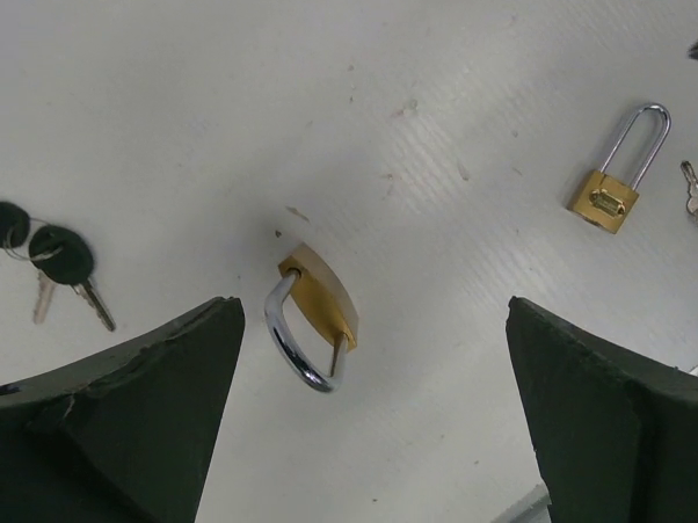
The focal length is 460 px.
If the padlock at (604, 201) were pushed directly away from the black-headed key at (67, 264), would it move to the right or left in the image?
right

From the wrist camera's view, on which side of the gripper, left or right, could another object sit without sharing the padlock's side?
left

